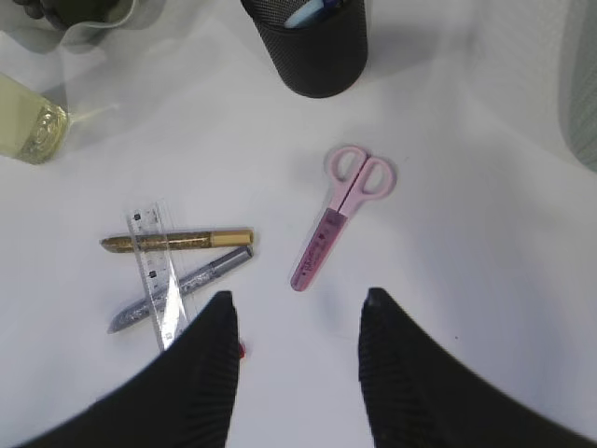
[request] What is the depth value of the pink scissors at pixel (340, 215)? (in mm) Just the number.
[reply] 358
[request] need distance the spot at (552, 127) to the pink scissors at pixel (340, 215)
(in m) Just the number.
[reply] 0.170
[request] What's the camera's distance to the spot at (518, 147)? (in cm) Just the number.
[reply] 34.6
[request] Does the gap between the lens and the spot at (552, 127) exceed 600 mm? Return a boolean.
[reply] False
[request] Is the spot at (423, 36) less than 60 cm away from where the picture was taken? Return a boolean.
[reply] True
